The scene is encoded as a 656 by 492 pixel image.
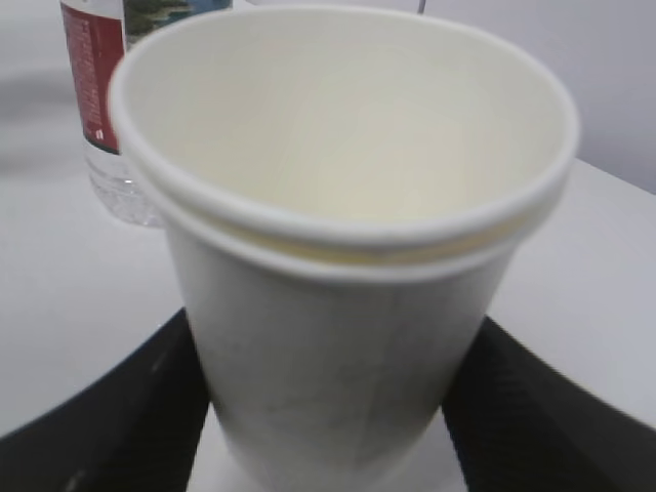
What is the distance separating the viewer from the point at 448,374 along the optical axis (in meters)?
0.097

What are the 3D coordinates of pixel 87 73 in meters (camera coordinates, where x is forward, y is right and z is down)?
(0.191, -0.091, -0.058)

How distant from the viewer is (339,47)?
0.102 meters

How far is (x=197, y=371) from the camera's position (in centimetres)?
10.4

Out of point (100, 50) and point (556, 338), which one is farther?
point (556, 338)

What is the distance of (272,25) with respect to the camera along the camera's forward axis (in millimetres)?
97

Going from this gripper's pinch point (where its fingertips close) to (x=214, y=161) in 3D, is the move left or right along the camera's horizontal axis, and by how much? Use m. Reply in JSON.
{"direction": "left", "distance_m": 0.022}

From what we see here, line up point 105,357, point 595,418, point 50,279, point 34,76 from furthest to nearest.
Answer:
point 34,76 → point 50,279 → point 105,357 → point 595,418

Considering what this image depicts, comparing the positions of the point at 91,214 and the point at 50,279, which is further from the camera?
the point at 91,214

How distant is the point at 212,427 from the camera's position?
0.157 metres

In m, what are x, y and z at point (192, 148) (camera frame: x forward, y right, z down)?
(0.095, -0.026, -0.015)

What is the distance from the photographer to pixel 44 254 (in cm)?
21.3

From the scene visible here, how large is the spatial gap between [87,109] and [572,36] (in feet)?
1.120

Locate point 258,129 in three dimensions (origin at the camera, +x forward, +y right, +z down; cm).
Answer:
(10.4, -1.5, -2.0)

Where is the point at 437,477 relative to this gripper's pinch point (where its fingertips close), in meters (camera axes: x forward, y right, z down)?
(0.030, 0.033, 0.049)

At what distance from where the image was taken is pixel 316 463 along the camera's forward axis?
97mm

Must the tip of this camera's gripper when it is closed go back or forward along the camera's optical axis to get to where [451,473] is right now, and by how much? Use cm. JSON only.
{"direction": "forward", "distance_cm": 3.2}

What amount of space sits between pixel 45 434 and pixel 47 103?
1.070ft

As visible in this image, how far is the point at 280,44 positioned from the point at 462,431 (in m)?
0.087

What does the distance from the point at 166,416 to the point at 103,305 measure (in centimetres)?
12.0

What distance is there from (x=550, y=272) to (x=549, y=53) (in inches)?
8.81

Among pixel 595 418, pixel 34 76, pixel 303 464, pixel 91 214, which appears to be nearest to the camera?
pixel 595 418

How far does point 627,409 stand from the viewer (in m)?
0.181

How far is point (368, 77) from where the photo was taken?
10.4 cm

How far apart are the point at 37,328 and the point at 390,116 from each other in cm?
15.0

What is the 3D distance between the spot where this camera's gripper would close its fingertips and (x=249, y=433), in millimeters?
31

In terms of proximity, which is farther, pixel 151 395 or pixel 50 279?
pixel 50 279
